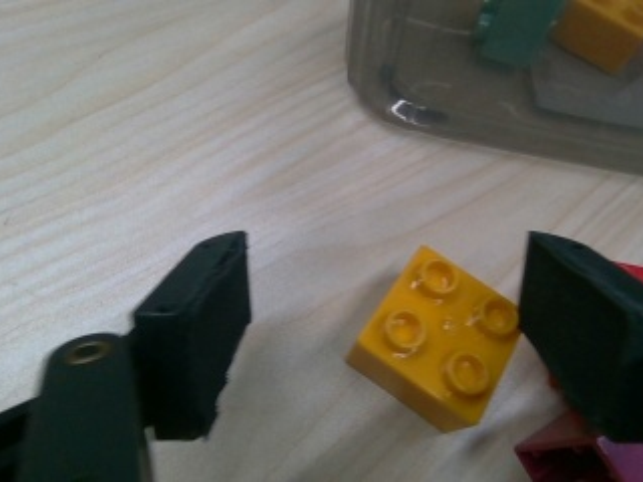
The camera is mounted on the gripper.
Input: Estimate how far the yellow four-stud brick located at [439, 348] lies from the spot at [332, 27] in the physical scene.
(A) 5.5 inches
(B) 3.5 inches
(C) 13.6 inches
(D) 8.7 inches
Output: (A)
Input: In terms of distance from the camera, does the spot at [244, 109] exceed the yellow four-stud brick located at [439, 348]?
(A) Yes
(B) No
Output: (A)
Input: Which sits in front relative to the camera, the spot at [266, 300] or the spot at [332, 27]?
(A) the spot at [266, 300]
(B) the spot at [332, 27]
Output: (A)
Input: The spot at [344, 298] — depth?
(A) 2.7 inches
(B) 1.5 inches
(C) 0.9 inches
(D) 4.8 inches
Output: (D)
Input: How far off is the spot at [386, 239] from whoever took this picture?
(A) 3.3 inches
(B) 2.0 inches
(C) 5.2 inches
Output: (C)
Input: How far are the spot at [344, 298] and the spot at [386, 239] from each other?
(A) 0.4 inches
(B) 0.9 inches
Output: (B)
